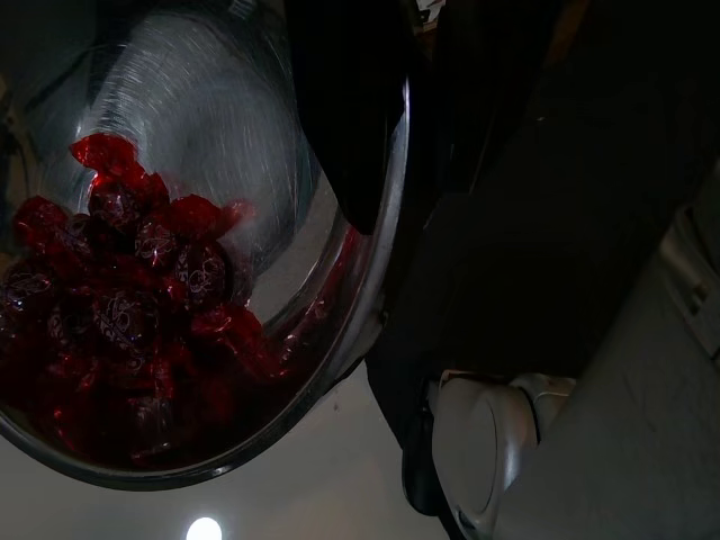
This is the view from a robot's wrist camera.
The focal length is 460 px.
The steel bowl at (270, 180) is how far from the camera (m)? Roughly 0.144 m from the viewpoint.
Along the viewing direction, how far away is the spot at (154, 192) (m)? The camera is 0.164 m from the spot at (154, 192).
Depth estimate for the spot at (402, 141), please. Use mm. 73 mm, roughly.
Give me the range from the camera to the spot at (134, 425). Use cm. Around 14.3 cm.
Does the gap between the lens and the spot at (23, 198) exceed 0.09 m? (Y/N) Y
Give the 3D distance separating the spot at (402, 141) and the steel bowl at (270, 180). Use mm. They're about 80 mm apart.
